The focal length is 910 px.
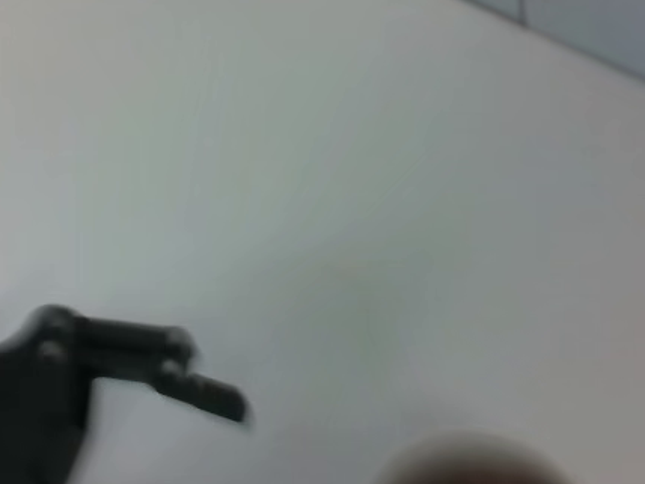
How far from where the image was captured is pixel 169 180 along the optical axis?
1.671 ft

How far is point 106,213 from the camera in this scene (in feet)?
1.660

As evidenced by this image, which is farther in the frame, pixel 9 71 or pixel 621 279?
pixel 9 71

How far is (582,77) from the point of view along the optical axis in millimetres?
484

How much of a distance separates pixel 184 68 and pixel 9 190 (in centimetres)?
12.8

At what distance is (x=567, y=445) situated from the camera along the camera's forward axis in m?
0.383

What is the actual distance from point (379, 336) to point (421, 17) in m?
0.207

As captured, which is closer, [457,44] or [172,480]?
[172,480]

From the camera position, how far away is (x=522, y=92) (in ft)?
1.601

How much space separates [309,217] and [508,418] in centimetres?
14.5

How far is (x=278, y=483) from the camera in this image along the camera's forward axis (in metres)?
0.399

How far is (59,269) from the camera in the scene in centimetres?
49.1

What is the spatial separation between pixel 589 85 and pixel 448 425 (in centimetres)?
19.9

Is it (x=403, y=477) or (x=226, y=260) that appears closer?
(x=403, y=477)

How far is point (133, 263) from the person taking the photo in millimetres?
483

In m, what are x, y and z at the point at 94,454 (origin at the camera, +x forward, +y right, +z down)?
(0.426, -0.107, 0.099)

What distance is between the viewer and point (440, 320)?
426 mm

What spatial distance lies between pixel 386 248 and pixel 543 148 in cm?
9.4

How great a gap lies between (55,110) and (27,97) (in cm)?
2.6

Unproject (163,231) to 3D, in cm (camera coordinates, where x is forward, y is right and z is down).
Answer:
(49.0, -8.6, -0.6)

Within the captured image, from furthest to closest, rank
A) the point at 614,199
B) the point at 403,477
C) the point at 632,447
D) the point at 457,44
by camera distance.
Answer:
the point at 457,44 > the point at 614,199 > the point at 632,447 > the point at 403,477

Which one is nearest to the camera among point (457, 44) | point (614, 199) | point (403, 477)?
point (403, 477)

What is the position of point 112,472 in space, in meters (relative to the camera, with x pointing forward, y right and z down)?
(0.418, -0.096, 0.105)
